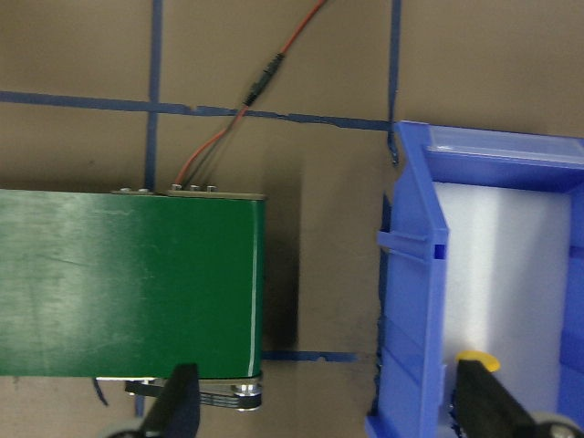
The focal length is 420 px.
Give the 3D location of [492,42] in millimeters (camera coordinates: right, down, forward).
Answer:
(205, -183, 438)

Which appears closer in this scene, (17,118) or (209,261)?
(209,261)

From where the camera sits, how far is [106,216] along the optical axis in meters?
0.345

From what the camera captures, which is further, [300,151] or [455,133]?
[300,151]

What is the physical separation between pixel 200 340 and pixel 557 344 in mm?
347

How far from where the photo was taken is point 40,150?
0.405 metres

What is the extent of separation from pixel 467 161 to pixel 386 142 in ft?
0.282

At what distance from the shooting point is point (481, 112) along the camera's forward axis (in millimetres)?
439

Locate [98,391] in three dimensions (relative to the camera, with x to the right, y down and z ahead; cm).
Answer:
(-19.2, 16.8, 41.4)

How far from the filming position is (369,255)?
1.421 feet

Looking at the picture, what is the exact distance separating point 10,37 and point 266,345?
385 mm

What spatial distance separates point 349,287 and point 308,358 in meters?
0.082

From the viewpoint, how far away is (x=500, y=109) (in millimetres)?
441

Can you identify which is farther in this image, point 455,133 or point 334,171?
point 334,171

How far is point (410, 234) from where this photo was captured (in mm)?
346

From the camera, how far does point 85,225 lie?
34.4 cm

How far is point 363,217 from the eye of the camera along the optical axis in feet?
1.416
